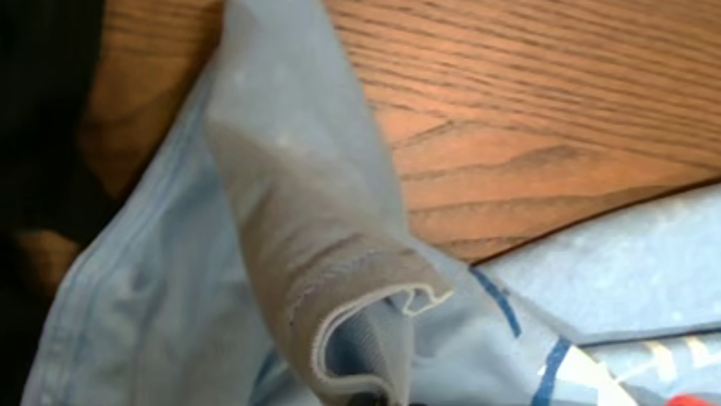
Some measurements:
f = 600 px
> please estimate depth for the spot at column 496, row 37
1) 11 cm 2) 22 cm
2
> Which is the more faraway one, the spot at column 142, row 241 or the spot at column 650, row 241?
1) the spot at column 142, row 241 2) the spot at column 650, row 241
2
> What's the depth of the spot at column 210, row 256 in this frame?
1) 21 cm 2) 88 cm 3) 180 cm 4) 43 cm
1
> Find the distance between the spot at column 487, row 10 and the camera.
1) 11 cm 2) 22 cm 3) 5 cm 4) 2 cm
2
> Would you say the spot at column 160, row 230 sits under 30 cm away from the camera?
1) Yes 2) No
1
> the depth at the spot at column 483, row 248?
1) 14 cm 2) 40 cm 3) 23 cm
3
